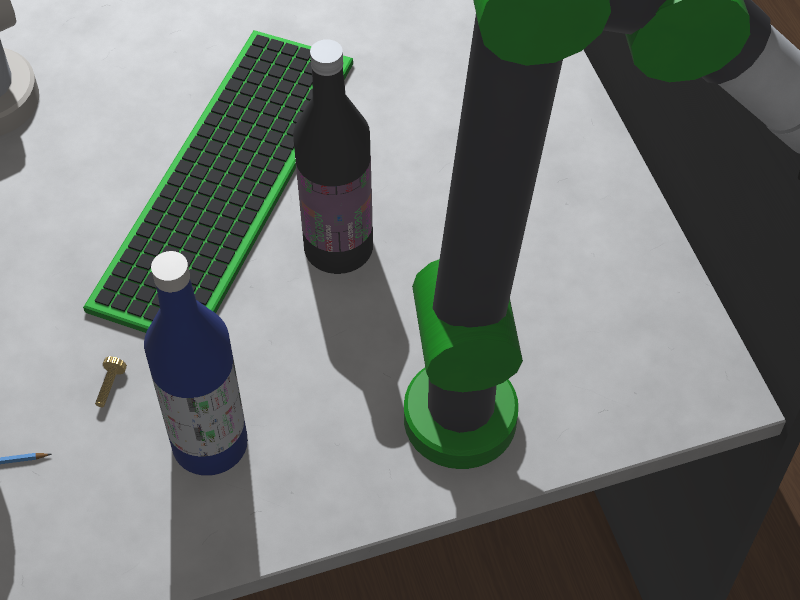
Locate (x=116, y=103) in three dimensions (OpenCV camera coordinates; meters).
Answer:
(-0.333, -0.231, 1.697)

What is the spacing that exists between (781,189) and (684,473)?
560mm

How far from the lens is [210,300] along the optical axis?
4.992ft

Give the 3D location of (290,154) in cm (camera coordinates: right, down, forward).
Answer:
(-12.4, -16.5, 163.4)

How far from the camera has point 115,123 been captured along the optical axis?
1.680m

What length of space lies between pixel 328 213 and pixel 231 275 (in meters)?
0.142

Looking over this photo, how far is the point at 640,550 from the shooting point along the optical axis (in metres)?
2.057

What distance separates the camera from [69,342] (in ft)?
4.951

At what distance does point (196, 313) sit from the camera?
1244 mm

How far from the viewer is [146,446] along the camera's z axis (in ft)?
4.722

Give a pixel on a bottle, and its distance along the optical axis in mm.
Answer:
[194,374], 1267 mm

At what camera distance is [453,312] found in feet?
4.081

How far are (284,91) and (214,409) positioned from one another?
0.499m

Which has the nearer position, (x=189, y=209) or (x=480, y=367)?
(x=480, y=367)

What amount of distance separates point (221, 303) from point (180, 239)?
0.289 ft

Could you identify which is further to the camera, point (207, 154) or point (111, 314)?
point (207, 154)

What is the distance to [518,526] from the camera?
2.178 m

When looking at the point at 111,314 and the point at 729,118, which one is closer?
the point at 729,118
